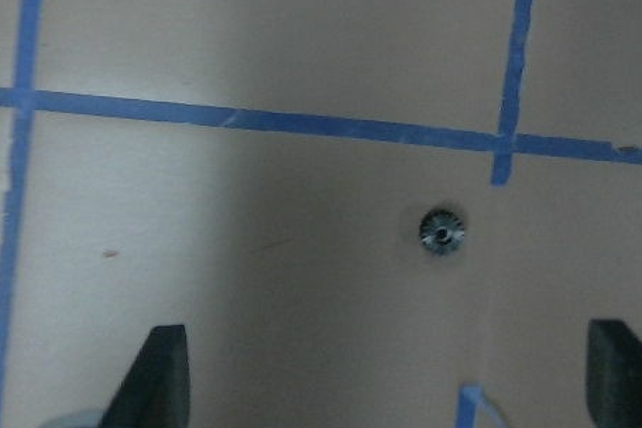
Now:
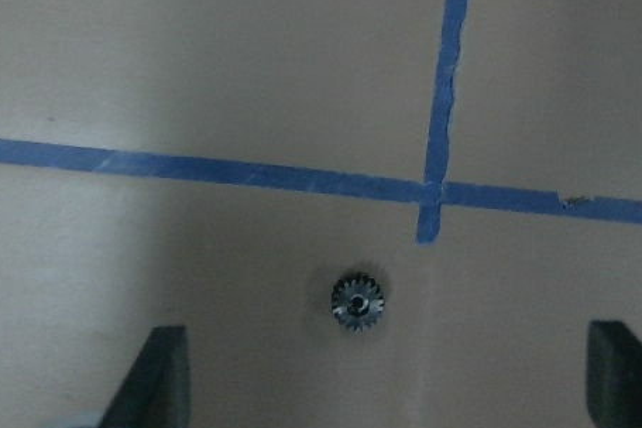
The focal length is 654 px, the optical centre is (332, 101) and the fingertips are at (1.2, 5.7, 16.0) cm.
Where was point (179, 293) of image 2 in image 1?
[291, 226]
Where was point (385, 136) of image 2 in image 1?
[465, 95]
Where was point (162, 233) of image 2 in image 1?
[279, 178]
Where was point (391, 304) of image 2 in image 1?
[469, 235]
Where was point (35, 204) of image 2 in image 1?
[173, 154]
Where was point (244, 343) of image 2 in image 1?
[345, 268]
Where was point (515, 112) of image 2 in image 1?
[577, 74]
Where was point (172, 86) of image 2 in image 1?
[284, 53]
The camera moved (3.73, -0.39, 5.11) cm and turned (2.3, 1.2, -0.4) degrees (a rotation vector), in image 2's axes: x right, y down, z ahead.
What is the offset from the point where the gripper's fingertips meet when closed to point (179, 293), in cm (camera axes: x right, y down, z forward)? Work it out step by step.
In image 1: (291, 226)
Lens distortion: small
With the camera's turn undone = (291, 226) rotated by (-2.3, -1.2, 0.4) degrees = (276, 253)
Shift in x = 276 - 179 = 97 px
Pixels from centre = 276 - 332 = -56 px
Depth = (focal length * move right - pixels from centre * move ahead) / shift = (654 * 3.73 - (-56) * 5.11) / 97 = (2439.42 - (-286.16)) / 97 = 2725.58 / 97 = 28.1 cm
Right of the camera = (x - centre x) * depth / focal length = (179 - 332) * 28.1 / 654 = -6.6 cm
Down from the camera = (y - centre y) * depth / focal length = (293 - 101) * 28.1 / 654 = 8.2 cm
From the fingertips = (right, down, depth) - fingertips = (-6.6, 8.2, 28.1) - (1.2, 5.7, 16.0) = (-7.8, 2.5, 12.1) cm
If I closed now, would that point be between the fingertips? no
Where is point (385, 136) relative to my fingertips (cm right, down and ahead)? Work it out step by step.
In image 1: (465, 95)
Lens distortion: small
With the camera's turn undone = (465, 95) rotated by (-2.3, -1.2, 0.4) degrees = (451, 122)
Shift in x = 451 - 385 = 66 px
Pixels from centre = 451 - 332 = 119 px
Depth = (focal length * move right - pixels from centre * move ahead) / shift = (654 * 3.73 - 119 * 5.11) / 66 = (2439.42 - 608.09) / 66 = 1831.33 / 66 = 27.7 cm
Right of the camera = (x - centre x) * depth / focal length = (385 - 332) * 27.7 / 654 = 2.2 cm
Down from the camera = (y - centre y) * depth / focal length = (136 - 101) * 27.7 / 654 = 1.5 cm
From the fingertips = (right, down, depth) - fingertips = (2.2, 1.5, 27.7) - (1.2, 5.7, 16.0) = (1.0, -4.2, 11.7) cm
If I closed now, would that point be between the fingertips? no
